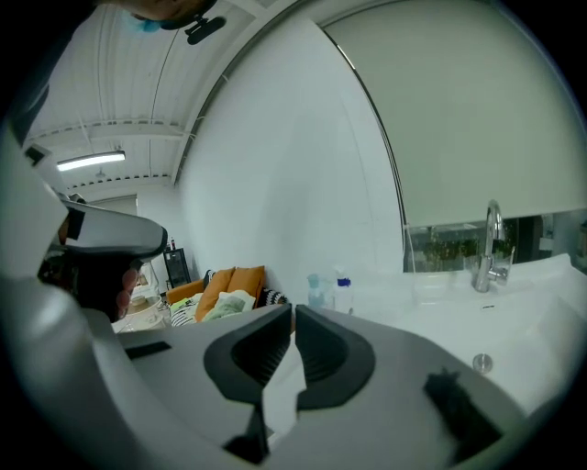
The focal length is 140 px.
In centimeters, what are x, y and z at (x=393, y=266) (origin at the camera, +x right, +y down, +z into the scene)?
(33.4, 10.6, 41.3)

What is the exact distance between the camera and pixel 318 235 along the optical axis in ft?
1.898

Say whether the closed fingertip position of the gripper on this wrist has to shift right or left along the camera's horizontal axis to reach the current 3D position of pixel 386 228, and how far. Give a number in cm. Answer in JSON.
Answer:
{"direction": "right", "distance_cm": 30.8}

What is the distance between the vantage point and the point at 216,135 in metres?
1.052

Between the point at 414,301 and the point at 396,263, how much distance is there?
0.449 feet

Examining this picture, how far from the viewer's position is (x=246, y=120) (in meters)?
0.759

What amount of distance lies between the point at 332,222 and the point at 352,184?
0.160 metres

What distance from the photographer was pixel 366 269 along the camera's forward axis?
473 millimetres

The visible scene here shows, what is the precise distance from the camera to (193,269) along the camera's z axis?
2.617m

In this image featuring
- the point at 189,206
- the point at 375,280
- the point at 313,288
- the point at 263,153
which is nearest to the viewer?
the point at 313,288

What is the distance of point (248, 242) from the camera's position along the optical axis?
0.929 meters

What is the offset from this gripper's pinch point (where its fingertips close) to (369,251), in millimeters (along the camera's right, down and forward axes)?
(269, 5, 352)

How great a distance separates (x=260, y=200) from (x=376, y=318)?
0.764 meters

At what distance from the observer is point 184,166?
2012 mm

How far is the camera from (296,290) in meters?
0.714

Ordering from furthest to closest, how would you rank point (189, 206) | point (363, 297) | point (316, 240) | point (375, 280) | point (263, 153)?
point (189, 206) → point (263, 153) → point (316, 240) → point (375, 280) → point (363, 297)

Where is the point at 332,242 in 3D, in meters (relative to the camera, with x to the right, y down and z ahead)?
(0.146, 0.028, 0.543)

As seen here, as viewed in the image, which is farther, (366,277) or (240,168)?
(240,168)

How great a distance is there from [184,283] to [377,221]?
2.990 meters

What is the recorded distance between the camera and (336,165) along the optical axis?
0.478 metres

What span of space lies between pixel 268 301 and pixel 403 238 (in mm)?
770

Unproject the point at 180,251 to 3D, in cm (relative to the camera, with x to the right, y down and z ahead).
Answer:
(-211.1, 27.8, 207.8)

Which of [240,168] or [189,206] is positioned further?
[189,206]

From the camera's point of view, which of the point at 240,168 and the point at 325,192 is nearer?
the point at 325,192

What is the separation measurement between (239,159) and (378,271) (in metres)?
1.037

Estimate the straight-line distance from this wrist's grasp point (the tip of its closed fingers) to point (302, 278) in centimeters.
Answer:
59.4

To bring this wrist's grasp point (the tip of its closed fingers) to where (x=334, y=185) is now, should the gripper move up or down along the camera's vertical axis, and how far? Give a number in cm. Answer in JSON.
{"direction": "up", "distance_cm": 24.3}
